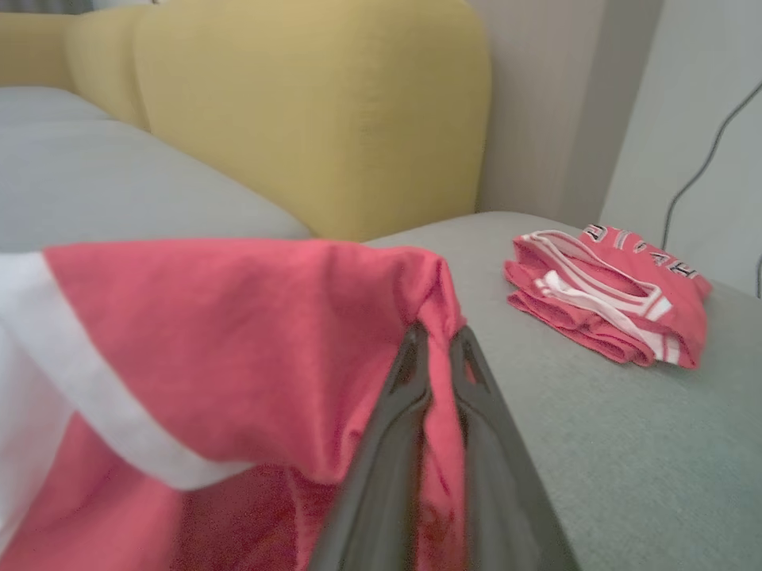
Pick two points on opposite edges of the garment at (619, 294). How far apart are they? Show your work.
True size ≈ 17.7 cm
Endpoints: (514, 241), (705, 337)
Size in the image = √((705 − 514)² + (337 − 241)²) = 214 px
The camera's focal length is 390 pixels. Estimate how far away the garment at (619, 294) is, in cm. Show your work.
Distance from the camera = focal length × true size ÷ size in the image = 390 × 17.7 ÷ 214 = 32.3 cm
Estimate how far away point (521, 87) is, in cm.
67.5
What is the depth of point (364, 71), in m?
0.52
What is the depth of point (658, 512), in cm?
21.4
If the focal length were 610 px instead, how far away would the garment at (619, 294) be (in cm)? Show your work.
Distance from the camera = focal length × true size ÷ size in the image = 610 × 17.7 ÷ 214 = 50.5 cm
